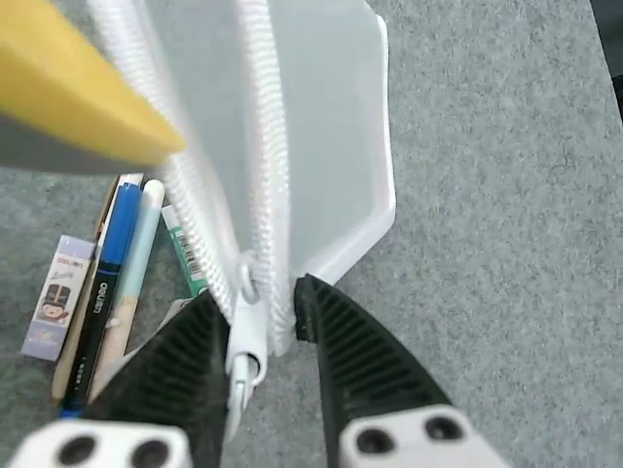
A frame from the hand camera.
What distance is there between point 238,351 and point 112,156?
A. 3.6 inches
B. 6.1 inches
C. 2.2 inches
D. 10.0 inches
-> C. 2.2 inches
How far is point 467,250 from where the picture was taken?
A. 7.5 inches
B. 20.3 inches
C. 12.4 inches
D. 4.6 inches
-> C. 12.4 inches
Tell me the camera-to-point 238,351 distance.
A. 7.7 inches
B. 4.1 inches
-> B. 4.1 inches
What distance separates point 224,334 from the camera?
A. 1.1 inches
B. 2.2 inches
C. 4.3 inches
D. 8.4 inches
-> C. 4.3 inches
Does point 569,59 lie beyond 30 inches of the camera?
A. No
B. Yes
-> A. No
